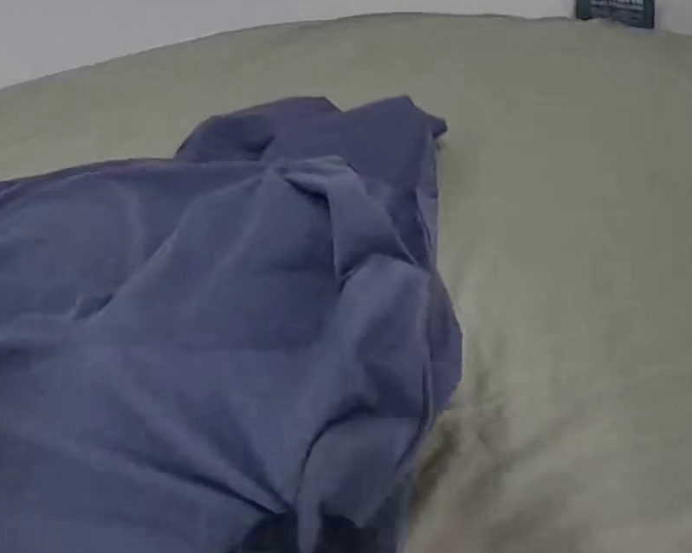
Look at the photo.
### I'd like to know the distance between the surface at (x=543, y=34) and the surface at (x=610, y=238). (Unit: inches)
21.1 inches

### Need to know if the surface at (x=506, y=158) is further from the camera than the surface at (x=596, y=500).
Yes

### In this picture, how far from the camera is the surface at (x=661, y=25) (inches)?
32.0 inches

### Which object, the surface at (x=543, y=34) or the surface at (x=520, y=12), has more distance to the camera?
The surface at (x=520, y=12)

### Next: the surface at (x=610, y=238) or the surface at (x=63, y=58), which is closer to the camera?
The surface at (x=610, y=238)

